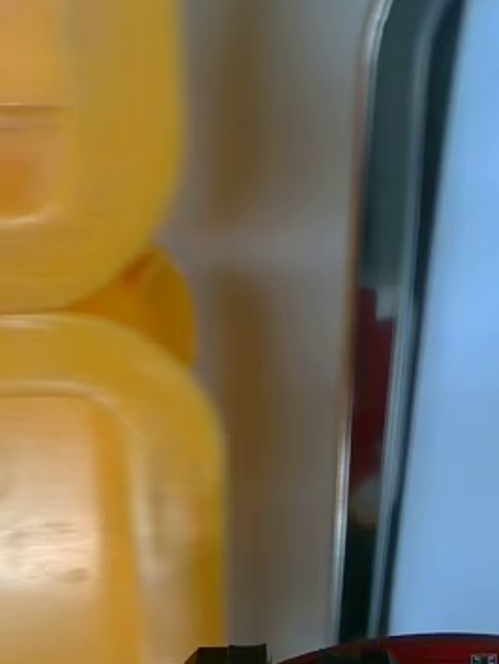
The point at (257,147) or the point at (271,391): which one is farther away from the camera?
the point at (271,391)
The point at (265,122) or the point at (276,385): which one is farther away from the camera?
the point at (276,385)
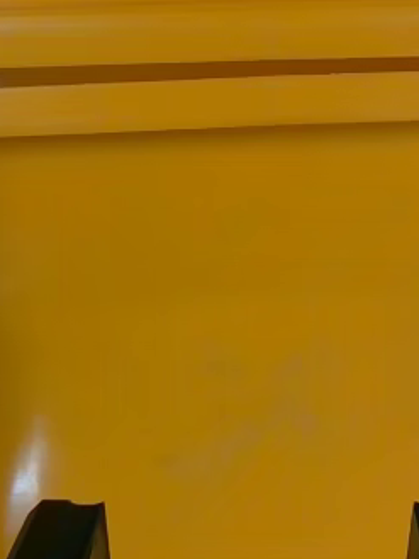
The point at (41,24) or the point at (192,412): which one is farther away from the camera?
the point at (192,412)
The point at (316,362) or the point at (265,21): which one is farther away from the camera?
the point at (316,362)
